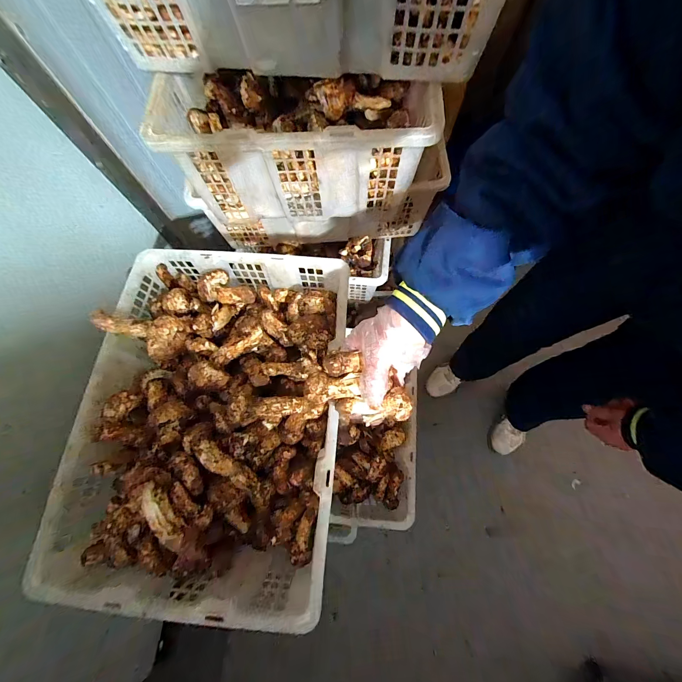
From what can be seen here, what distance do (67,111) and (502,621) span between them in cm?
211.0

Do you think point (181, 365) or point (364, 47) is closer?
point (364, 47)

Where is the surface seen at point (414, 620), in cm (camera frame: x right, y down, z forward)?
(31.6, 119.5, 125.5)

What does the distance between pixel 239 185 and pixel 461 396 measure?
90.2 cm

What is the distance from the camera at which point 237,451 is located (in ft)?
1.283

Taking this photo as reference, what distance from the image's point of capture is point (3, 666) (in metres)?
0.576

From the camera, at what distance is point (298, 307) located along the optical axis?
1.521 ft

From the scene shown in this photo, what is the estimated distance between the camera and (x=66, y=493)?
0.370 metres

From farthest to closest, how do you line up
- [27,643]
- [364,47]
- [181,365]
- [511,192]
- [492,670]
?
[492,670], [27,643], [181,365], [364,47], [511,192]

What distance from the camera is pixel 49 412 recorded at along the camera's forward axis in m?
0.907

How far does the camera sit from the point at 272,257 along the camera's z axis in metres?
0.471

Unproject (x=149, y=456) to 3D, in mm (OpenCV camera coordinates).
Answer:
(-272, 164, 416)

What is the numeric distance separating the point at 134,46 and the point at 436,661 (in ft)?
6.146

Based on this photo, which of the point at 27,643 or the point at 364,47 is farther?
the point at 27,643

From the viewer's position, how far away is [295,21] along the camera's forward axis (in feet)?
0.998

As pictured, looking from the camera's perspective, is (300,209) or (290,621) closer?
(290,621)

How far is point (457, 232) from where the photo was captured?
11.19 inches

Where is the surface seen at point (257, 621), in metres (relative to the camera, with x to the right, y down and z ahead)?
(-0.092, 0.310, 0.324)

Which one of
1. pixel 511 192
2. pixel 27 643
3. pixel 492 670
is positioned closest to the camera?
pixel 511 192

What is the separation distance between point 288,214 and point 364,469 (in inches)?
18.60

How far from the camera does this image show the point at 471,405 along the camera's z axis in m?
0.983

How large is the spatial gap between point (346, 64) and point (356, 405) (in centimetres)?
39.3

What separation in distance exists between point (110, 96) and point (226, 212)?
14.36 inches
